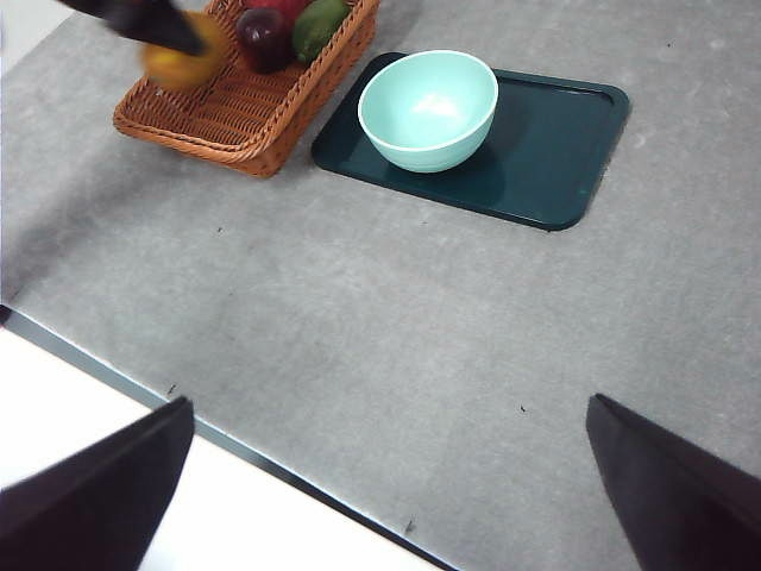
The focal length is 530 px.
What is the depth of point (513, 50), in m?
0.550
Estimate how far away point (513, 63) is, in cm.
54.1
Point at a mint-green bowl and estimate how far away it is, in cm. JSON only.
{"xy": [426, 107], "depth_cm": 50.4}
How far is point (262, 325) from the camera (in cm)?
44.3
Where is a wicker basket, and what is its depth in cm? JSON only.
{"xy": [241, 121], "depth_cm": 56.5}
